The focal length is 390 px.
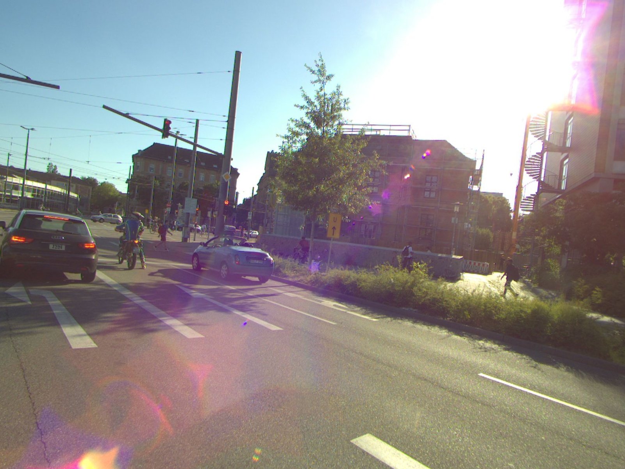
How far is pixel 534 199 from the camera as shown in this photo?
3414cm

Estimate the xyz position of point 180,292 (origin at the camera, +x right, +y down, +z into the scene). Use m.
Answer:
(-3.13, 1.32, 9.35)

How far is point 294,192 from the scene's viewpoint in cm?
1442

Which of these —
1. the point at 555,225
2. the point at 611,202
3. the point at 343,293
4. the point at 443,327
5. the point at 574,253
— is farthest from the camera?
the point at 574,253

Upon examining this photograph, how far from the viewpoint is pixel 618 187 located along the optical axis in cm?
2582

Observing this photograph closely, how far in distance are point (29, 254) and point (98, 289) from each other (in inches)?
53.8

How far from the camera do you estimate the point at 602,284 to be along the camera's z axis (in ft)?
50.8

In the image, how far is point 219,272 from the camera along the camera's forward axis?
1301 cm

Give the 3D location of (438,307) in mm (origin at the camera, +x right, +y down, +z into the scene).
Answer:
(3272, 1810, 9760)

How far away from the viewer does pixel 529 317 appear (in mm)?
8045

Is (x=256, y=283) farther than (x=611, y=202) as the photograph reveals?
No

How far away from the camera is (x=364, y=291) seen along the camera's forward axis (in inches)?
451

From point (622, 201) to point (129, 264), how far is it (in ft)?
88.5

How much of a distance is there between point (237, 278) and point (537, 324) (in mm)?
9533

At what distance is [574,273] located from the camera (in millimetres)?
22177

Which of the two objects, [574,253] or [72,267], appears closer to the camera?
[72,267]

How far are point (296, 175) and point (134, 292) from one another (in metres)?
7.48

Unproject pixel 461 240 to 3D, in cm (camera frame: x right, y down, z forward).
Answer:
(1555, 56, 3928)

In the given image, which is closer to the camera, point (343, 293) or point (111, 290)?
point (111, 290)

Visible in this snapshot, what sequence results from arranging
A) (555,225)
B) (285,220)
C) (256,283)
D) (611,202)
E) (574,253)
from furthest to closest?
1. (285,220)
2. (574,253)
3. (555,225)
4. (611,202)
5. (256,283)

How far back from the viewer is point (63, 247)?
27.3ft

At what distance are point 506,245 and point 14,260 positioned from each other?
213 ft

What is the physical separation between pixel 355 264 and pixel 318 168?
12.8 meters
